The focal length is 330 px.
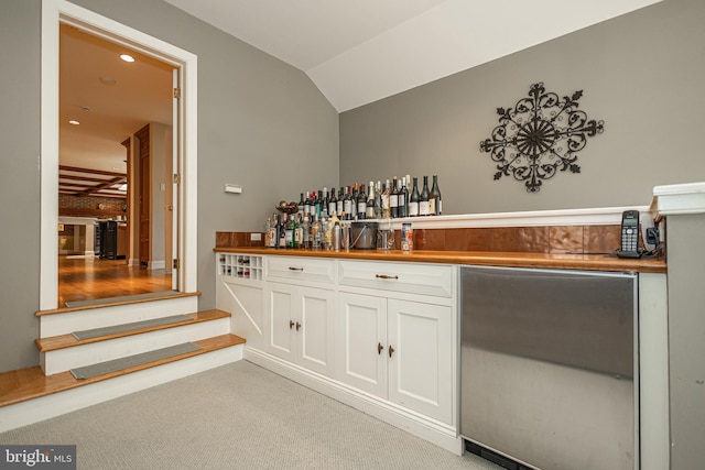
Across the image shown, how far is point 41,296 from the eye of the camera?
2090 millimetres

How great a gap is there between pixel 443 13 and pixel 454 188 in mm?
1447

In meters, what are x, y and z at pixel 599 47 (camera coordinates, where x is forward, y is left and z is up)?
(2.36, -1.76, 1.34)

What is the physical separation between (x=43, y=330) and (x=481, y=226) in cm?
289

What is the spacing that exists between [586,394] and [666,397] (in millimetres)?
213

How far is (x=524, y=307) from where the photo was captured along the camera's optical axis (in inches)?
51.1

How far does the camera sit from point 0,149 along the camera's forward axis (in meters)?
1.96

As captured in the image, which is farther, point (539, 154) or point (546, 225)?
point (539, 154)

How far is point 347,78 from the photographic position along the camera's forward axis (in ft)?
11.9

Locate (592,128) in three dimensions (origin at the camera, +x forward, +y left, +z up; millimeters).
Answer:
(2369, -1718, 766)

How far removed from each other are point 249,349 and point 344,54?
2984mm

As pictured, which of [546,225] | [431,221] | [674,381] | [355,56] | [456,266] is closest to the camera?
[674,381]

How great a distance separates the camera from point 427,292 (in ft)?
5.25

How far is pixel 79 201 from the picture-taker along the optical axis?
13.0 metres

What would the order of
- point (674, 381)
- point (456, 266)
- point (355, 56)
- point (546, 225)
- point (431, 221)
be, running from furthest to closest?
1. point (355, 56)
2. point (431, 221)
3. point (546, 225)
4. point (456, 266)
5. point (674, 381)

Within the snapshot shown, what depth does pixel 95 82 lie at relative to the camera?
4.07 meters

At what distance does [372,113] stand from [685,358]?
3326 mm

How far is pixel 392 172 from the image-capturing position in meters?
3.50

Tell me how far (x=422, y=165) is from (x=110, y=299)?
2901mm

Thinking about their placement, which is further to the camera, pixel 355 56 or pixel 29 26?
pixel 355 56

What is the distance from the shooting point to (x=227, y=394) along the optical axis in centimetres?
207

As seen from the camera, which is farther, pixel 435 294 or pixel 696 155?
pixel 696 155

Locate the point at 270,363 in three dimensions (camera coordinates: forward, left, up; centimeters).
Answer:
(244, 60, -95)
